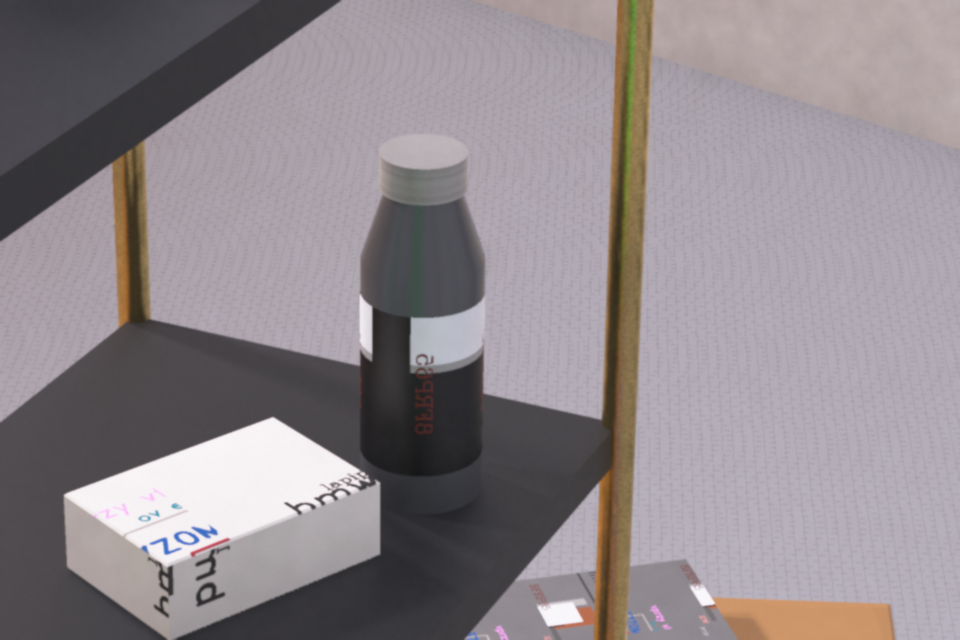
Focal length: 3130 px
length estimate for the bottle near (422, 330):
13.2 centimeters
the bottle near (422, 330)_width:
4.2 centimeters
dist the bottle near (422, 330) to the box near (222, 527):
9.7 centimeters
the box near (222, 527) distance to camera:
101.4 centimeters
distance from camera to the bottle near (422, 330):
105.1 centimeters
